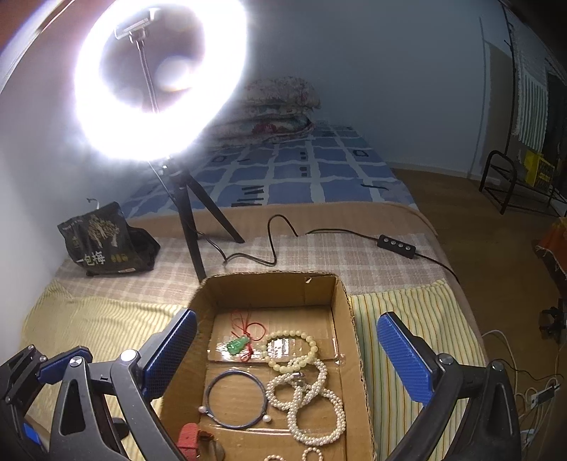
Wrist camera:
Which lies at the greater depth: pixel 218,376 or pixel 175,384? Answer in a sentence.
That would be pixel 218,376.
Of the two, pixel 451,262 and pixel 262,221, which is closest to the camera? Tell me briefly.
Should be pixel 262,221.
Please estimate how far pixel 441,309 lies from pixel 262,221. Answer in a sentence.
That's roughly 0.360 metres.
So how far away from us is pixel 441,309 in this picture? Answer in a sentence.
It's roughly 0.236 metres from the lens.
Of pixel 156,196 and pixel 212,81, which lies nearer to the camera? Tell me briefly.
Pixel 212,81, by the look of it.
